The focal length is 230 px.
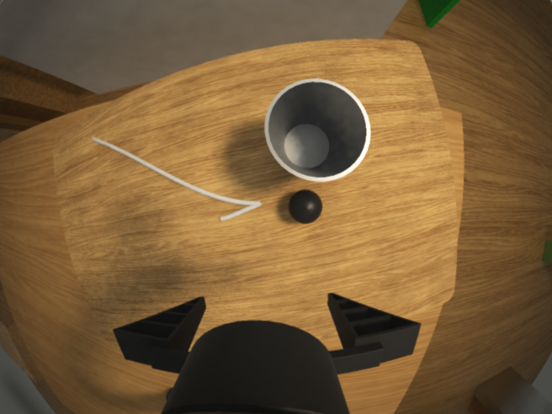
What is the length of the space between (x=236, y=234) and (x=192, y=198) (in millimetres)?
75

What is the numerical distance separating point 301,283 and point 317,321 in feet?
0.228

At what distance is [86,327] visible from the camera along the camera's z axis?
0.327 m

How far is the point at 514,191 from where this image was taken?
858mm

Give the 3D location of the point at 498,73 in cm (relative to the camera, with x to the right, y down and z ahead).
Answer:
(143.9, -86.4, 77.3)

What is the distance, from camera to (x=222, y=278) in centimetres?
29.6

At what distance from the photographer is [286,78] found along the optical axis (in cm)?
26.3

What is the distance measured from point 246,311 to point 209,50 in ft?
2.730

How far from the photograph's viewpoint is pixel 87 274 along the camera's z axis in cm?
30.9

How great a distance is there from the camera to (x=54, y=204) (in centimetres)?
29.8

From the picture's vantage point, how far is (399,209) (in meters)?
0.278

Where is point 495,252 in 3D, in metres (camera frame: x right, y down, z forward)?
(1.330, 0.280, 0.906)

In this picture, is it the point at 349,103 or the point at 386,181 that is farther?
the point at 386,181

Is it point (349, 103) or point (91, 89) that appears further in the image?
point (91, 89)

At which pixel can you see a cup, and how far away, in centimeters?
(317, 130), 26.6 centimeters

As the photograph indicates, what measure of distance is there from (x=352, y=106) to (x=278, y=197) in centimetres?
14.3

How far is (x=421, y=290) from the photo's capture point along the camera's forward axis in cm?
29.0

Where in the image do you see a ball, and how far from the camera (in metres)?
(305,206), 0.242 metres

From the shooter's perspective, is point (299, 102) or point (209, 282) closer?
point (299, 102)
